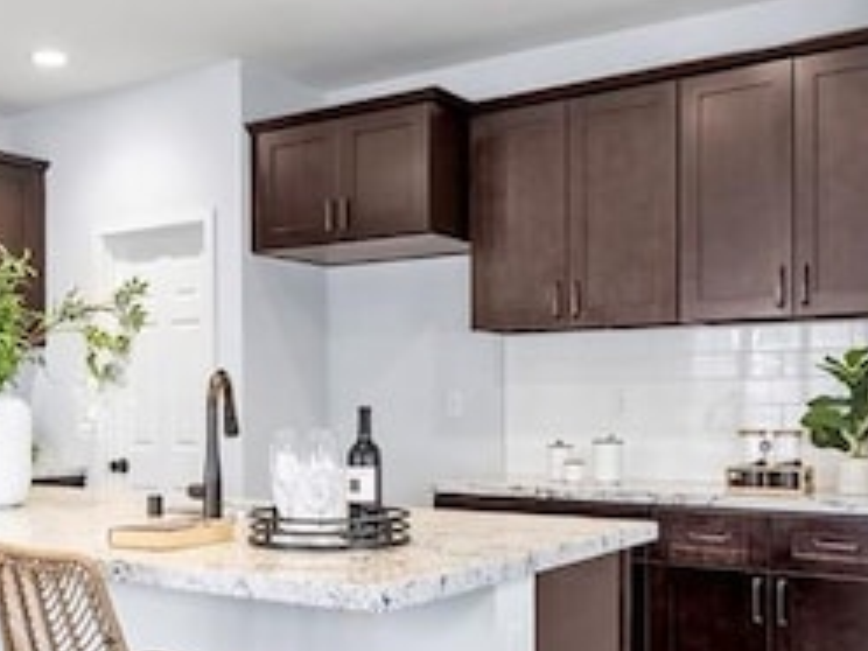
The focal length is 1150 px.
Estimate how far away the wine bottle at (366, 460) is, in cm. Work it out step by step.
Endpoints: (362, 405), (364, 514)
Physical size ~ 24.0 cm
Apparent size = sqrt((364 - 362)**2 + (514 - 405)**2) = 109 px
Distance = focal length * physical size / apparent size = 1150 * 24.0 / 109 = 253.2 cm
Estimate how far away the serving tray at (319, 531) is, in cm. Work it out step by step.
Endpoints: (246, 528), (411, 530)
Physical size ~ 33.3 cm
Apparent size = sqrt((411 - 246)**2 + (530 - 528)**2) = 165 px
Distance = focal length * physical size / apparent size = 1150 * 33.3 / 165 = 232.1 cm
